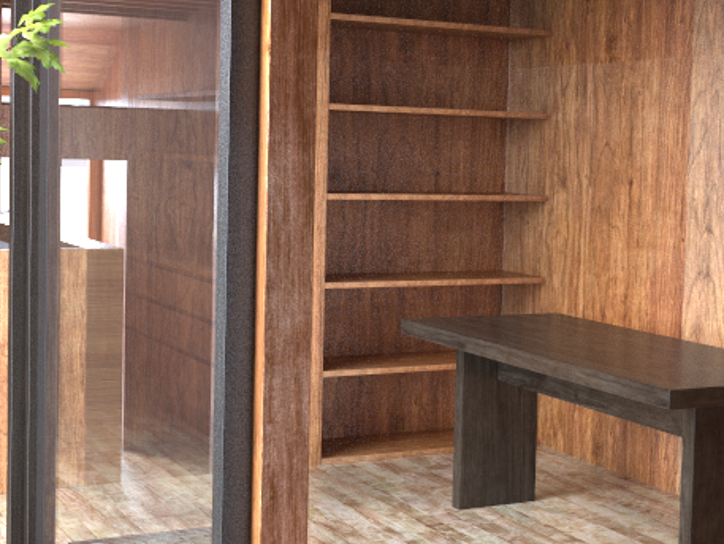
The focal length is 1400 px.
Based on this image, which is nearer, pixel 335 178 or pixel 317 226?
pixel 317 226

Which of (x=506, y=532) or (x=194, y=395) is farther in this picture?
(x=506, y=532)

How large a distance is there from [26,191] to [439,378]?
266cm

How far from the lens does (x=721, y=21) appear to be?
5.28 meters

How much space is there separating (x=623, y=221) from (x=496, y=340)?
53.1 inches

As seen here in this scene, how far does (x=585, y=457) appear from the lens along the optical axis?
20.3 feet

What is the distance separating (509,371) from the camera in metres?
5.28

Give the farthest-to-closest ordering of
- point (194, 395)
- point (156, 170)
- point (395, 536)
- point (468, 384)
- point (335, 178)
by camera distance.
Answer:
1. point (335, 178)
2. point (468, 384)
3. point (395, 536)
4. point (156, 170)
5. point (194, 395)

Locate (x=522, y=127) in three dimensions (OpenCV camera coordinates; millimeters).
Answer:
(761, -686, 6632)

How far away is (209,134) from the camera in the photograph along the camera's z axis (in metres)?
3.08

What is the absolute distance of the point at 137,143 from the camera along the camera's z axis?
3.59m

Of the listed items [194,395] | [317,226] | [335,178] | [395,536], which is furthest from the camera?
[335,178]

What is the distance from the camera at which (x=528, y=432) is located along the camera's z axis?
214 inches

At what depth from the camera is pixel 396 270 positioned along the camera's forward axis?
658 cm

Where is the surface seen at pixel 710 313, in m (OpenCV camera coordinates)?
(1.35, 0.16, 5.38)

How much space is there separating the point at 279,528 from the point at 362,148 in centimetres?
379

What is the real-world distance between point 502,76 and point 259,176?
4.11 m

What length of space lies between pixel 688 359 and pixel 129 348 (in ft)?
5.90

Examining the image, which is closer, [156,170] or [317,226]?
[156,170]

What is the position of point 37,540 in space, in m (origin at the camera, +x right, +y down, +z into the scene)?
(-1.04, 0.86, 4.68)

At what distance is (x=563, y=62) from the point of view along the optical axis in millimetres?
6294

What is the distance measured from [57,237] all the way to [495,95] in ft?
9.54

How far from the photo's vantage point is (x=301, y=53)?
9.00 ft
